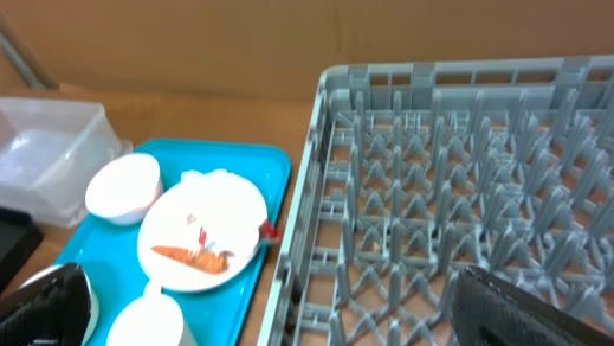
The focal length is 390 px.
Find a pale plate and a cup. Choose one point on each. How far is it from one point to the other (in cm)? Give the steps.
Pale plate: at (219, 198), depth ≈ 56.7 cm
Cup: at (150, 333), depth ≈ 38.6 cm
Difference in the image plane ≈ 12.1 cm
Depth difference = 56.7 − 38.6 = 18.1 cm
Straight-line distance = √(difference in the image plane² + depth difference²) = √(12.1² + 18.1²) = 21.8 cm
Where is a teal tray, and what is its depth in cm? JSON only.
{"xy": [101, 248], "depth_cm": 57.1}
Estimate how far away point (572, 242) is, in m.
0.396
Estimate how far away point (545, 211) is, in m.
0.430
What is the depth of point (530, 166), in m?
0.493
